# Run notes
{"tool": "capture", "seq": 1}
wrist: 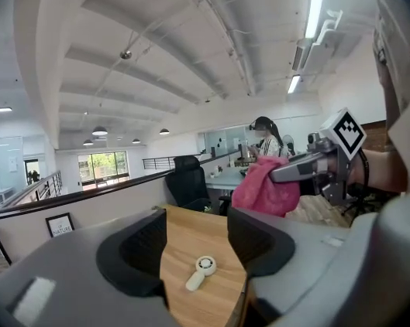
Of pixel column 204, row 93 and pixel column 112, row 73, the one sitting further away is pixel column 204, row 93.
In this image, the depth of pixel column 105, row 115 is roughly 3.88 metres.
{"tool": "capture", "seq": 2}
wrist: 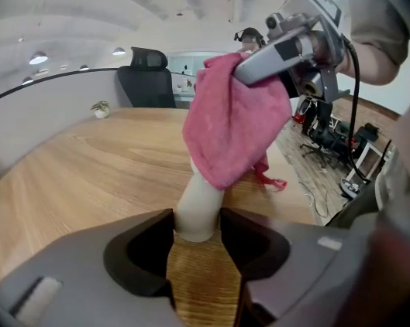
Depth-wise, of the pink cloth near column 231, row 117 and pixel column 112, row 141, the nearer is the pink cloth near column 231, row 117.
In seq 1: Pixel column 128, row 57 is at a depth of 1.22 metres.
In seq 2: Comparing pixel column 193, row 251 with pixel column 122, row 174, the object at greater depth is pixel column 122, row 174.
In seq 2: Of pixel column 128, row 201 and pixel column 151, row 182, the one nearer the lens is pixel column 128, row 201.
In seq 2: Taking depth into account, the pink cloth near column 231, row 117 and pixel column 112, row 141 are 0.29 metres apart.
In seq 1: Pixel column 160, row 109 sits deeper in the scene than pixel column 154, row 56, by 3.04 metres.
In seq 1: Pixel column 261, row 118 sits 1.33 metres from the camera.
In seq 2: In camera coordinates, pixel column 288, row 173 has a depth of 0.19 metres.
